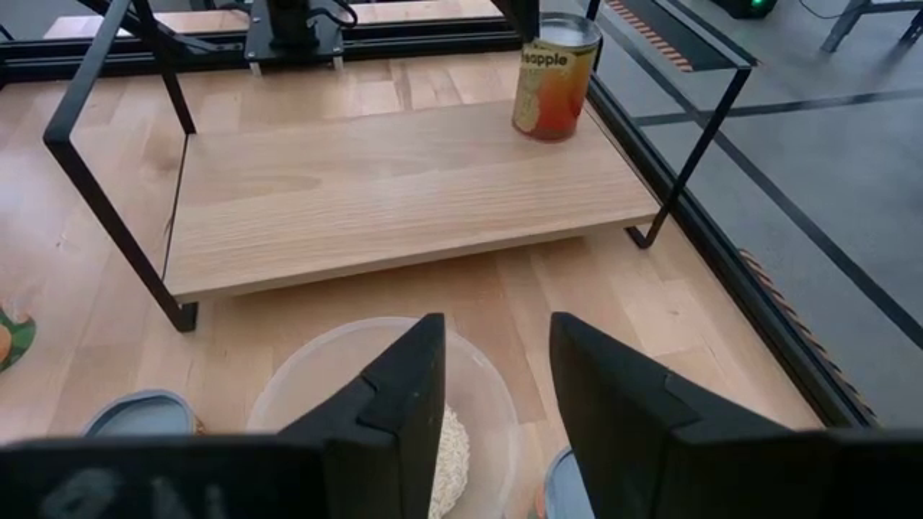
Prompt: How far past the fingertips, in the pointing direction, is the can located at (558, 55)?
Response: 34.0 cm

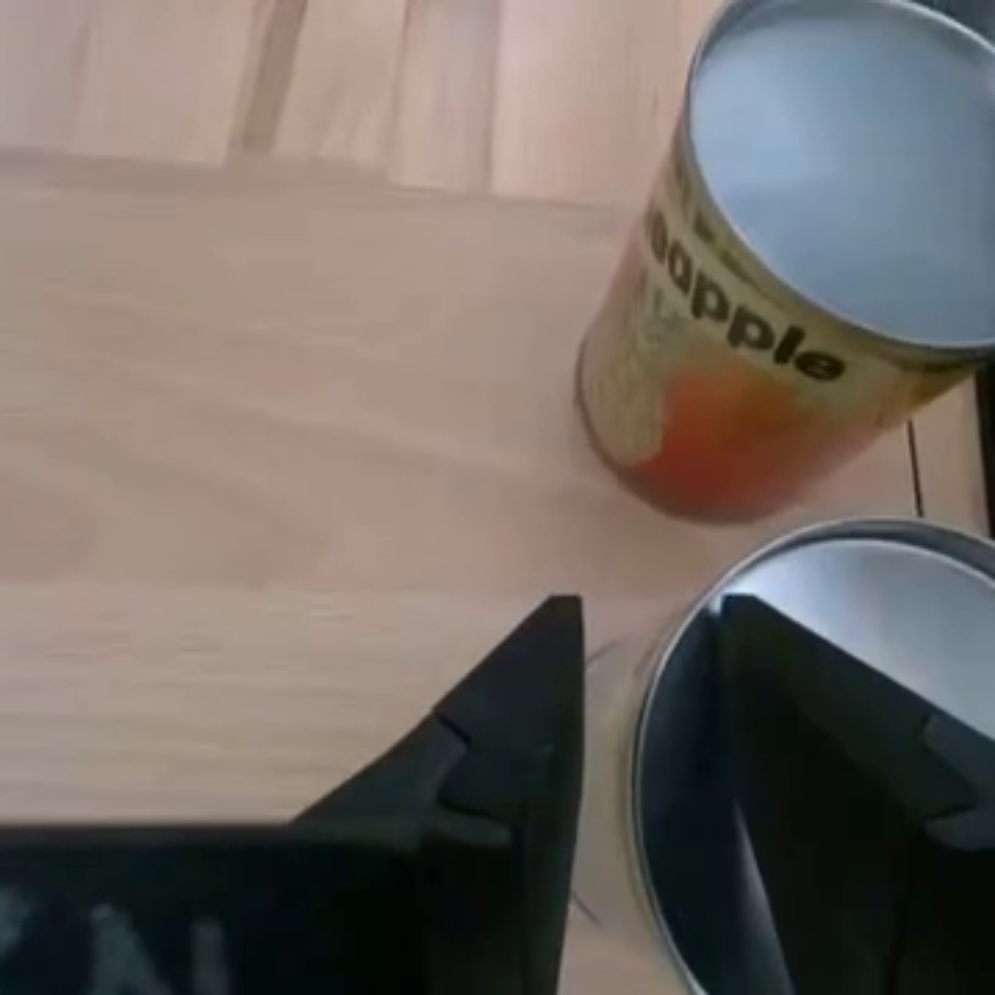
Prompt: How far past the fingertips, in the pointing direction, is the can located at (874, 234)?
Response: 4.2 cm

